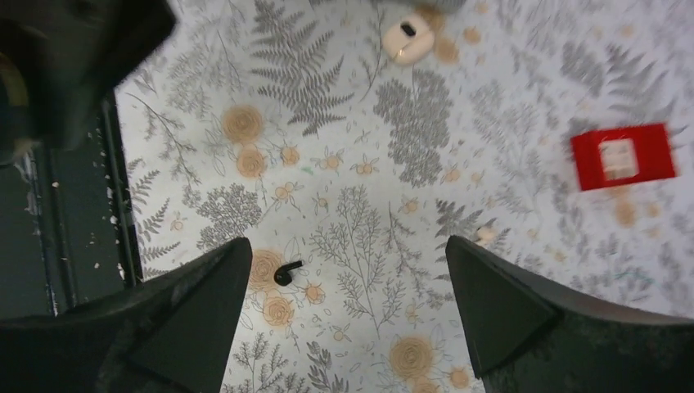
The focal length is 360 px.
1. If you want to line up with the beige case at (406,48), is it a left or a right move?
Easy: right.
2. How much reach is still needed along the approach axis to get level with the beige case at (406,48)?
About 27.7 centimeters, forward only.
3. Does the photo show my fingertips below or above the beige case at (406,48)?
The fingertips appear below the beige case at (406,48) in the photo.
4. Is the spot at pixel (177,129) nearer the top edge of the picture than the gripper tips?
Yes.
